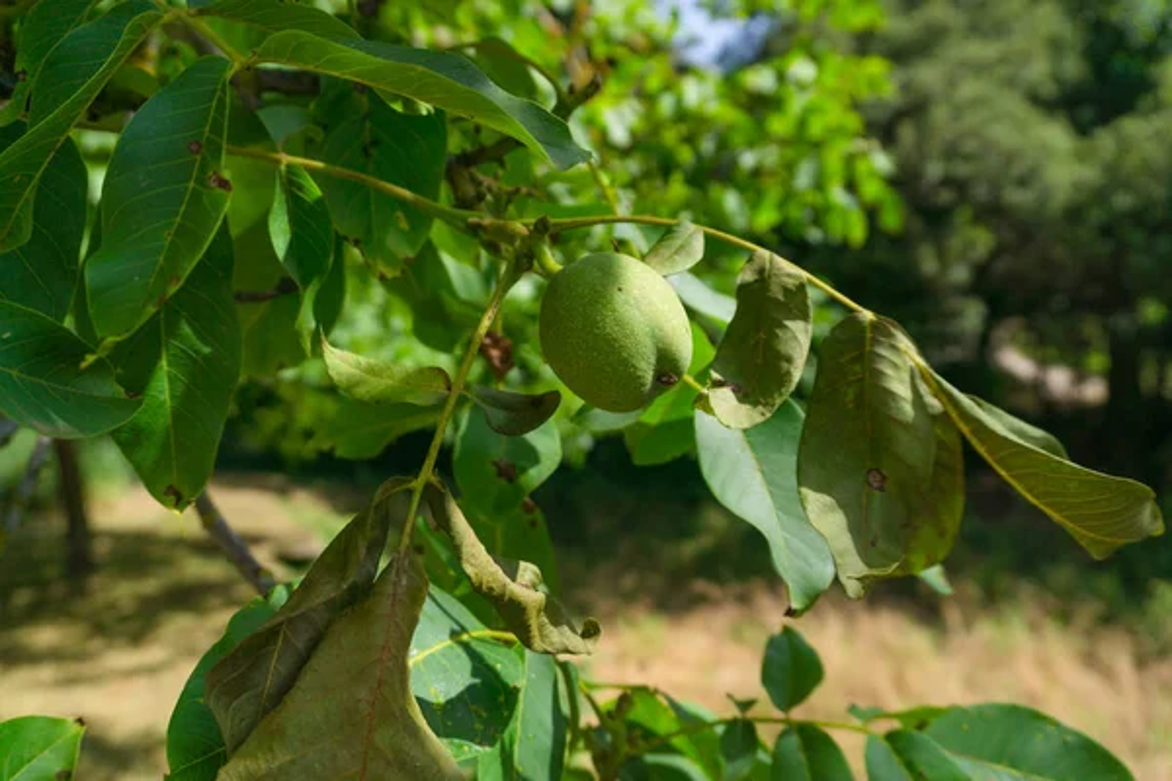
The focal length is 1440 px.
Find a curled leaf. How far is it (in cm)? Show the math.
Pixel: (510, 586)
Endpoints: (424, 489), (577, 653)
Size in pixels = √((577 − 424)² + (653 − 489)²) = 224 px
Physical size ≈ 6.6 cm
Distance = focal length × physical size / size in pixels = 1440 × 6.6 / 224 = 42.4 cm
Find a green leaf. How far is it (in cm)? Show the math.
Pixel: (432, 86)
Endpoints: (276, 36), (588, 153)
Size in pixels = √((588 − 276)² + (153 − 36)²) = 333 px
Physical size ≈ 9.6 cm
Distance = focal length × physical size / size in pixels = 1440 × 9.6 / 333 = 41.5 cm
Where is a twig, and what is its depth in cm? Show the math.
Pixel: (233, 543)
Endpoints: (196, 498), (268, 590)
Size in pixels = √((268 − 196)² + (590 − 498)²) = 117 px
Physical size ≈ 5.3 cm
Distance = focal length × physical size / size in pixels = 1440 × 5.3 / 117 = 65.2 cm
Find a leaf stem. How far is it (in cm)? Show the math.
Pixel: (710, 231)
Endpoints: (553, 219), (866, 309)
Size in pixels = √((866 − 553)² + (309 − 219)²) = 326 px
Physical size ≈ 10.4 cm
Distance = focal length × physical size / size in pixels = 1440 × 10.4 / 326 = 45.9 cm
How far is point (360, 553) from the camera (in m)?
0.421
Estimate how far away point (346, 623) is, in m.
0.410
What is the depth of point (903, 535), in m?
0.447
